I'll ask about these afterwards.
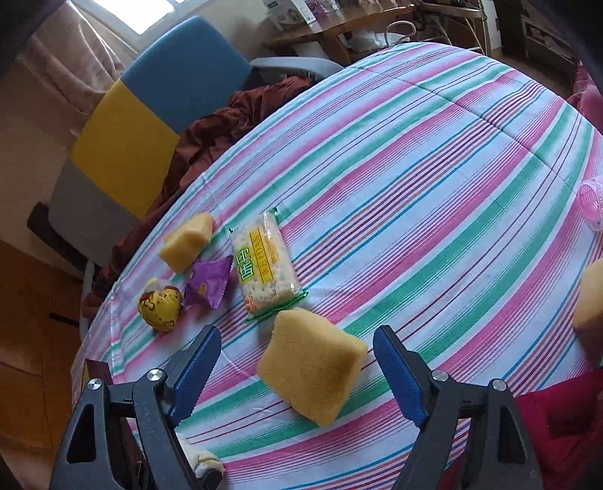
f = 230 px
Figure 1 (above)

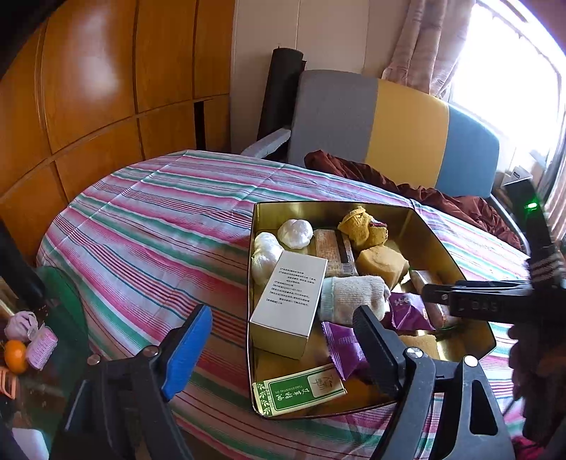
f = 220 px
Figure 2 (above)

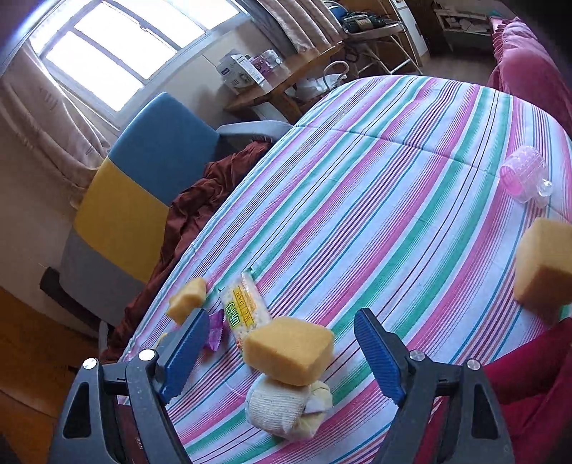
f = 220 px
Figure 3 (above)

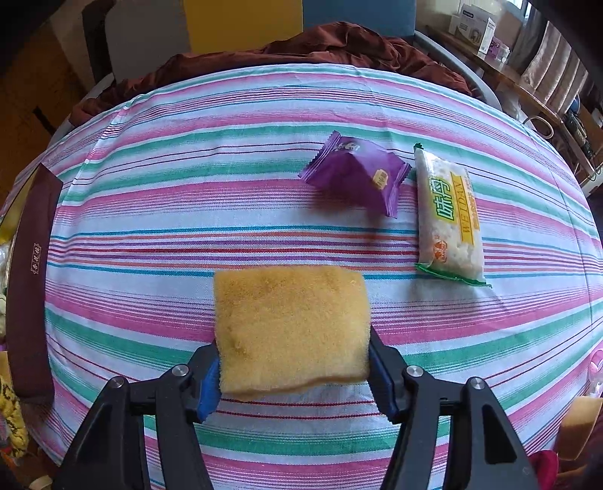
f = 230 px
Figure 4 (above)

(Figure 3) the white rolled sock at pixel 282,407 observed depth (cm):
13.4
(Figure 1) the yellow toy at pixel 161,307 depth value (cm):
22.4
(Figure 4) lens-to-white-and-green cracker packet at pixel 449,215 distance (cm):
12.0
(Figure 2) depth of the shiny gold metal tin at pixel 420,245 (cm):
30.9
